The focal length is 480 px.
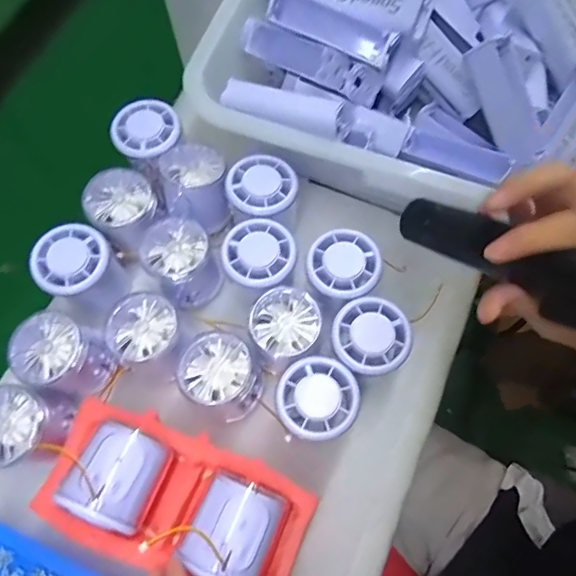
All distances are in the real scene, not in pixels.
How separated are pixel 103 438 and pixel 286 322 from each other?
146 mm

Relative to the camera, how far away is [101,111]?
0.72 meters

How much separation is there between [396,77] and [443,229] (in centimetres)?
15.7

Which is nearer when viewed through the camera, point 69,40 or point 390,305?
point 390,305

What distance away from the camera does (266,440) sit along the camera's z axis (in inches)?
14.40

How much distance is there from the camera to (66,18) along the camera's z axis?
0.65 metres

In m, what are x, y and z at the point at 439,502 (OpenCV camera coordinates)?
(0.164, 0.232, 0.501)

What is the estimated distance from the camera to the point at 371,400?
0.38 meters

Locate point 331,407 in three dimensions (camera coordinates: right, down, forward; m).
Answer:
(0.030, 0.083, 0.325)

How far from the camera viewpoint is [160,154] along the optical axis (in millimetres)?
412

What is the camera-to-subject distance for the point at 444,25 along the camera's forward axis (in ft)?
1.35

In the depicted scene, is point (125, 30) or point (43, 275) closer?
point (43, 275)

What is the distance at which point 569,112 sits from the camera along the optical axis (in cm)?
40.7

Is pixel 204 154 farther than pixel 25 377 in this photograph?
Yes

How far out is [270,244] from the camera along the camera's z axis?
373 millimetres

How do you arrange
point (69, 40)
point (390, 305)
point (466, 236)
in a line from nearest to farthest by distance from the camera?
point (466, 236) → point (390, 305) → point (69, 40)

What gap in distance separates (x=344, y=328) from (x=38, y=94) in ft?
1.90

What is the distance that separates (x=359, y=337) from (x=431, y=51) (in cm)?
24.7

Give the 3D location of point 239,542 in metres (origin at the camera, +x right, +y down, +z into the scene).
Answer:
(-0.030, 0.157, 0.287)

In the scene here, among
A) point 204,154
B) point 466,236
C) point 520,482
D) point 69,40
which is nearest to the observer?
point 466,236

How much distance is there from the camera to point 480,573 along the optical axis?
45.3 centimetres

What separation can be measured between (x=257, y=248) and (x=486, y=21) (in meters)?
0.31

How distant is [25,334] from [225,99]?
235mm
